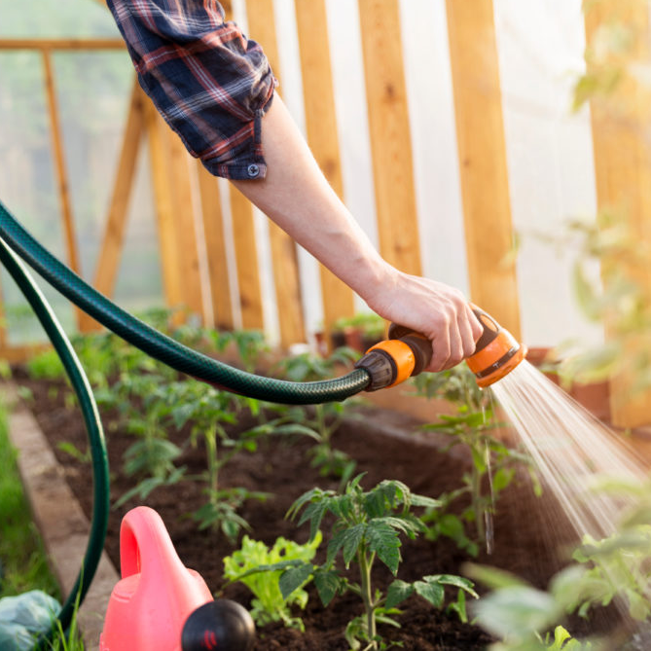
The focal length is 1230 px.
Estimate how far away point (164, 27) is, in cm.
146.1
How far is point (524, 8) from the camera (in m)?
2.513
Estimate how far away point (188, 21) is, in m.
1.476
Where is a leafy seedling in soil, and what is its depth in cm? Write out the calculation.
Pixel: (367, 545)
Edge pixels: (327, 490), (398, 625)
Span in the image = sqrt((398 - 327)^2 + (625 - 490)^2) = 153 px
Physical span: about 20.0 cm
Depth = focal length * physical span / span in the image = 1230 * 20.0 / 153 = 160.8 cm
